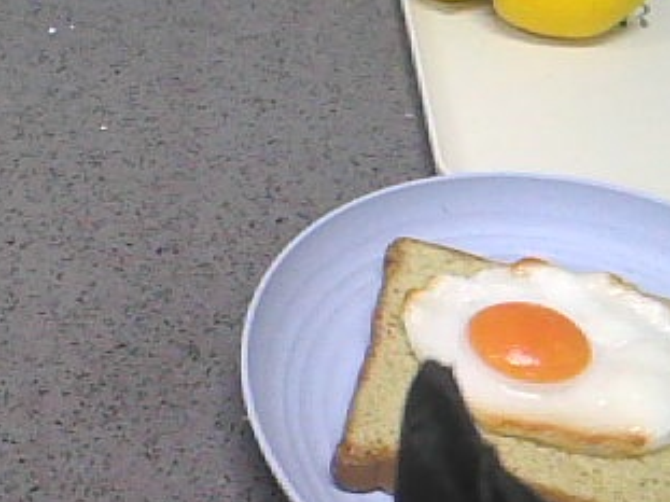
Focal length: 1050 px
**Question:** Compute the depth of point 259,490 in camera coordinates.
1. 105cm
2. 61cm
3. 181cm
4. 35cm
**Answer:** 4.

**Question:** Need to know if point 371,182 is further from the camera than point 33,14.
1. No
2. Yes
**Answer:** 1.

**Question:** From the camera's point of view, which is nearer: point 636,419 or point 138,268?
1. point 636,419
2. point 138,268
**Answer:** 1.

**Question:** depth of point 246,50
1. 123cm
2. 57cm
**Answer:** 2.

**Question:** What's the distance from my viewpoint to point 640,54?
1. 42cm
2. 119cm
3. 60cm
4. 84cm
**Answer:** 3.

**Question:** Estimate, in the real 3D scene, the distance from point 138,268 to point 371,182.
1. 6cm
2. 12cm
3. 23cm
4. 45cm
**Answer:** 2.

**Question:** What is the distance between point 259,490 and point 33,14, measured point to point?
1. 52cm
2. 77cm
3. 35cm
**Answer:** 3.

